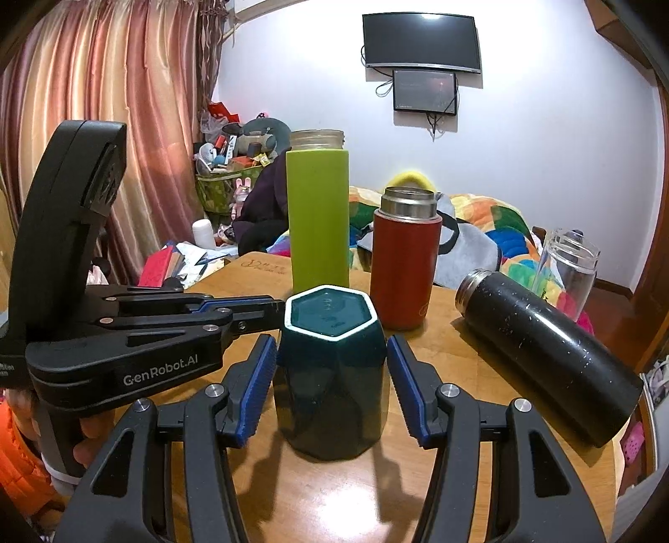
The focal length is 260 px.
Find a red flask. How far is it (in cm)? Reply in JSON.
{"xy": [407, 223], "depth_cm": 19.5}
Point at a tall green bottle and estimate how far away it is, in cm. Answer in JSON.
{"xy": [317, 163], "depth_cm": 21.6}
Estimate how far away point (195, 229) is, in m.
0.949
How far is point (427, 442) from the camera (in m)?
0.063
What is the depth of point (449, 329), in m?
0.241
